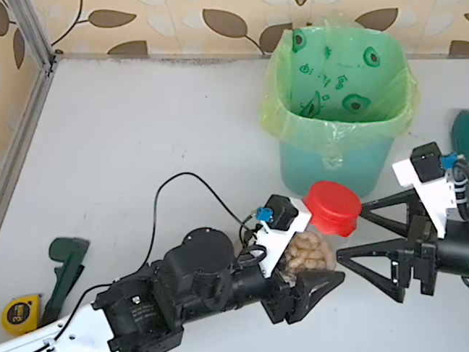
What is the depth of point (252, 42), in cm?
123.0
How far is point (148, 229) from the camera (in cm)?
64.1
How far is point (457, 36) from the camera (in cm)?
121.8
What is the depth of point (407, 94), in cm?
81.9
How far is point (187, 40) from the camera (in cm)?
122.4
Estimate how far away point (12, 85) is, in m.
1.089
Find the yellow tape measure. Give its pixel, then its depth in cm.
(20, 313), 84.2 cm
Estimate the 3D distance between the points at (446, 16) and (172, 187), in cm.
79.5
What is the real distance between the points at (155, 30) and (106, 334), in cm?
79.3
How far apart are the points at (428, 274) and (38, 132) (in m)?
0.864
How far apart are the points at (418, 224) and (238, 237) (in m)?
0.203
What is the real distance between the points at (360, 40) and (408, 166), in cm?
41.3
